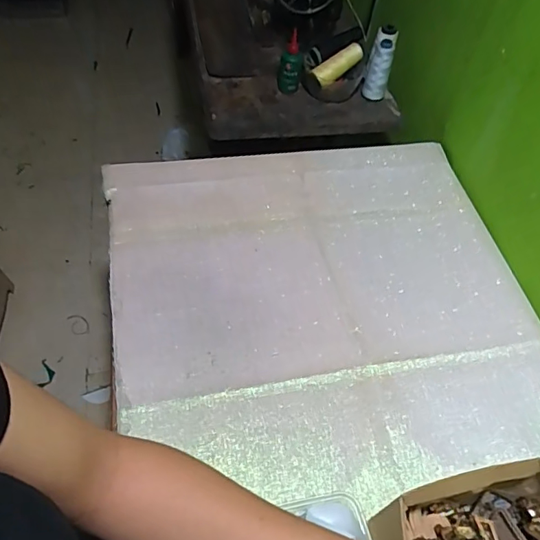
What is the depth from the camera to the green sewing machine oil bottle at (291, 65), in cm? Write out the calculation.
Edge pixels: (296, 29), (286, 94)
True size parallel to the image plane ≈ 12.8 cm
Apparent size = √((296 - 286)² + (94 - 29)²) = 66 px
Focal length ≈ 490 px
Depth = focal length × true size / apparent size = 490 × 12.8 / 66 = 95.0 cm
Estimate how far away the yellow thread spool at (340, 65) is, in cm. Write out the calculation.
Edge pixels: (316, 80), (362, 49)
True size parallel to the image plane ≈ 10.9 cm
Apparent size = √((362 - 316)² + (80 - 49)²) = 55 px
Depth = focal length × true size / apparent size = 490 × 10.9 / 55 = 97.1 cm
